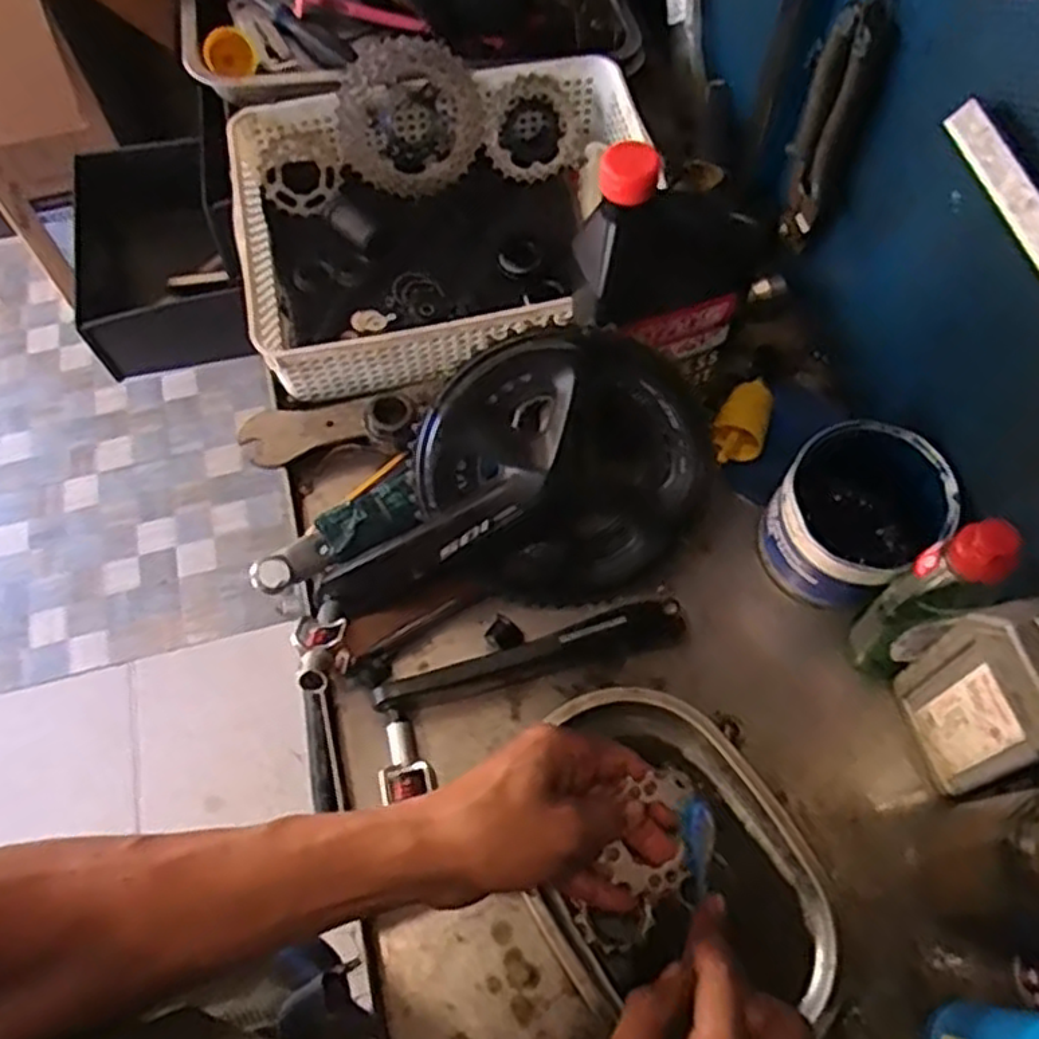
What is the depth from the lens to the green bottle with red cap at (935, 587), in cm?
52.0
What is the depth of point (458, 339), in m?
0.65
